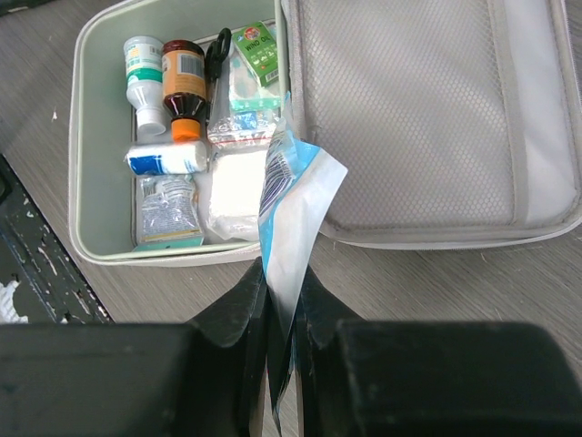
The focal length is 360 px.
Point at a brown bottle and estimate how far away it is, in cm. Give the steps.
Location: (183, 61)
Edge pixels: (181, 40), (187, 140)
Size in pixels = √((187 - 181)² + (140 - 40)²) = 100 px
True size ≈ 10.4 cm
Depth = focal length × true size / size in pixels = 360 × 10.4 / 100 = 37.4 cm
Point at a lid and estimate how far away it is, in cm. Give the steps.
Location: (185, 127)
Edge pixels: (172, 129), (199, 129)
Size in pixels = 199 - 172 = 27 px
True size ≈ 2.8 cm
Depth = focal length × true size / size in pixels = 360 × 2.8 / 27 = 37.3 cm
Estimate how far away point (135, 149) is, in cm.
37.6
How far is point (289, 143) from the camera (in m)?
0.137
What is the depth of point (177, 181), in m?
0.369
